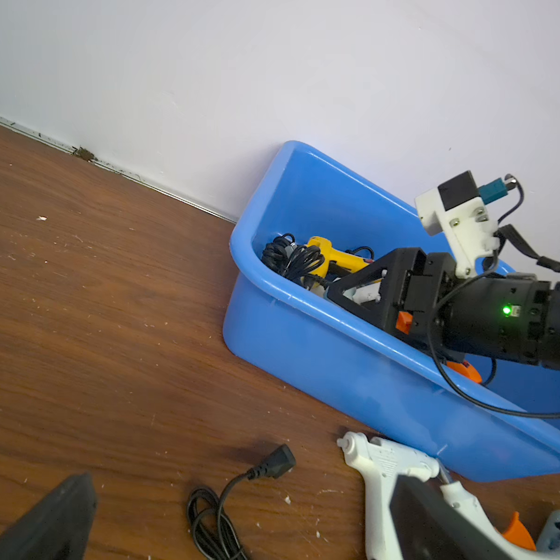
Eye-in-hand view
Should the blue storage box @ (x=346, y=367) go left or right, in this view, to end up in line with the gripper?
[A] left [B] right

[A] left

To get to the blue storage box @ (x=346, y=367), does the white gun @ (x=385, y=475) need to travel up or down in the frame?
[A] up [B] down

[A] up

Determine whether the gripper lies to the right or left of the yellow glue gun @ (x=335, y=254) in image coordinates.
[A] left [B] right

[A] left

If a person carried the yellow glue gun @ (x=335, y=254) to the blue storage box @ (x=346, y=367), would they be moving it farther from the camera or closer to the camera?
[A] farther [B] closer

[B] closer

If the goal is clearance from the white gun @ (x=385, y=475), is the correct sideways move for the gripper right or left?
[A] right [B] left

[B] left

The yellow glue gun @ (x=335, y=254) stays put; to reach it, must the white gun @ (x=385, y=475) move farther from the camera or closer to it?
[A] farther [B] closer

[A] farther

